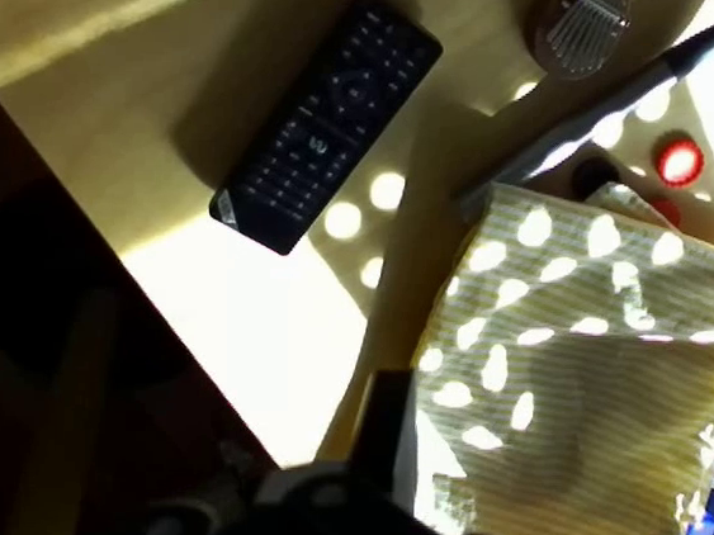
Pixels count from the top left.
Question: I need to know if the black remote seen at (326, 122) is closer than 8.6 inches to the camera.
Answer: no

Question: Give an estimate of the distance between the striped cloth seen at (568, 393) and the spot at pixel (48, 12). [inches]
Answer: 15.7 inches

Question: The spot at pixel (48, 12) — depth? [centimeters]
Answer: 52.4 centimeters

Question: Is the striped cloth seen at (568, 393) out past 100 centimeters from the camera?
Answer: no

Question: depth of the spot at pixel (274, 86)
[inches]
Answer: 21.8 inches

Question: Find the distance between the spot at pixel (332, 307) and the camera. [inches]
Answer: 25.1 inches

